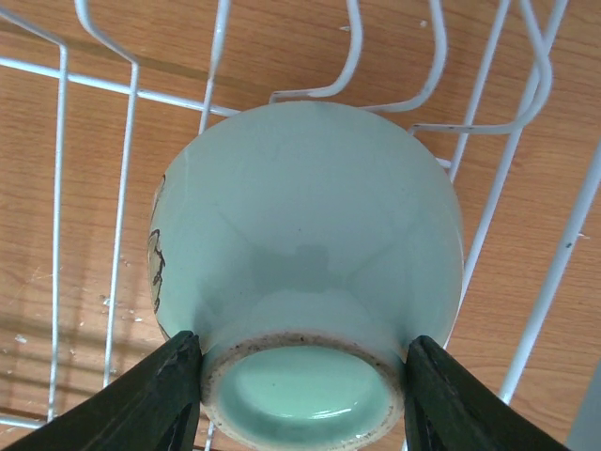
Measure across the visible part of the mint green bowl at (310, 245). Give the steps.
True size ≈ 9.3 cm
Opposite edges: (148, 276), (461, 276)
Size in pixels = 461 - 148 = 313 px
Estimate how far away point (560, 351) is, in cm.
20.4
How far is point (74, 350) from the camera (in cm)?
20.0
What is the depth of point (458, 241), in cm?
11.1
